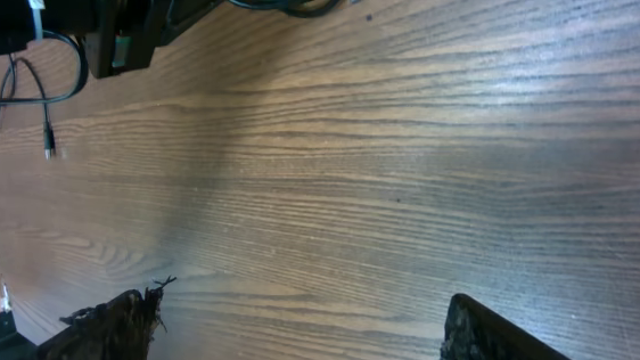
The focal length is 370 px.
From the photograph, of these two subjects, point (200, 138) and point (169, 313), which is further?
point (169, 313)

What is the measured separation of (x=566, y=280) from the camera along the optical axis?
188 mm

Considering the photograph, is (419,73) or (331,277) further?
(331,277)

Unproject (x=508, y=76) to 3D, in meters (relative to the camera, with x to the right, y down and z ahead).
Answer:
(0.092, -0.050, 0.183)

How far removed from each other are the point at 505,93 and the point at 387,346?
0.177 m

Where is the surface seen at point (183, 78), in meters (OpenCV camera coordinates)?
(-0.117, -0.088, 0.311)

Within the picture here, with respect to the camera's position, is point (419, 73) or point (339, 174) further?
point (339, 174)

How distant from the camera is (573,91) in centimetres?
17.0

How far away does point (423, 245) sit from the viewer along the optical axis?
226mm

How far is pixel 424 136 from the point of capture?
0.693 feet

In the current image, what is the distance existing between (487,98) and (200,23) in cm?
22.0

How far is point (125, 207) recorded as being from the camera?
40.9 cm

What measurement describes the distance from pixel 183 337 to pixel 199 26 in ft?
1.046

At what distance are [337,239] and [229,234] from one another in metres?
0.110

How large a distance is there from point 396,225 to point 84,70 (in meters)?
0.369

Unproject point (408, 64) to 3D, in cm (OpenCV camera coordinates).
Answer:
(4.9, -6.4, 20.7)

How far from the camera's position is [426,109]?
20.7cm

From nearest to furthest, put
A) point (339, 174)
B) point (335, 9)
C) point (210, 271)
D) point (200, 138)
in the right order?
point (335, 9), point (339, 174), point (200, 138), point (210, 271)

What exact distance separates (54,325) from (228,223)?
550 millimetres

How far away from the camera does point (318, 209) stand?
262 millimetres

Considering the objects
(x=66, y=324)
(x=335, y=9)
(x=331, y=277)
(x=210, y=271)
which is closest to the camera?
(x=335, y=9)

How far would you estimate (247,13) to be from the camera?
0.853ft

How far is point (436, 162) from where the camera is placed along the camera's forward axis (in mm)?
210
